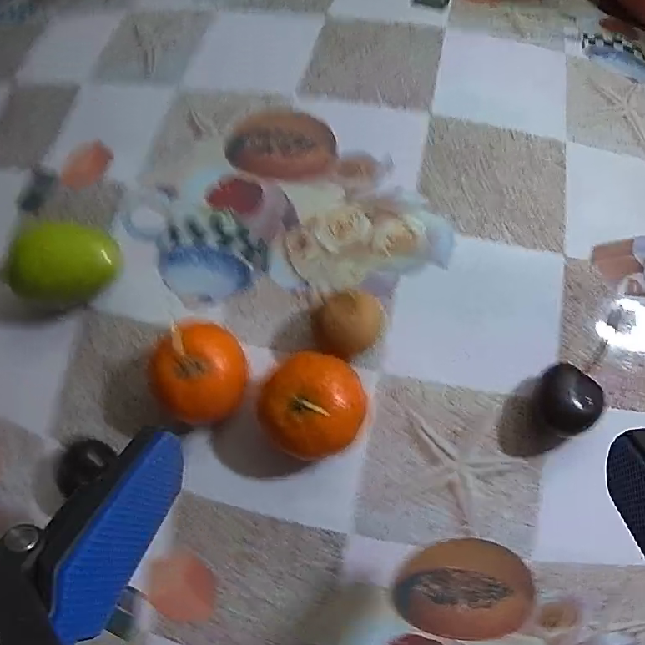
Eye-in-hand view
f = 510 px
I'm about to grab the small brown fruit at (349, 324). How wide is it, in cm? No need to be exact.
About 3 cm, judging by the image.
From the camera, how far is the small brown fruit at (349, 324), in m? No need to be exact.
0.18 m from the camera.
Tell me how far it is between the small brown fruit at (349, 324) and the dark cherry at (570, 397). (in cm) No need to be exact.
Looks like 8 cm.
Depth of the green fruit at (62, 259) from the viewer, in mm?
Estimated at 173 mm.
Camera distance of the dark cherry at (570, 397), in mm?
Depth: 168 mm.
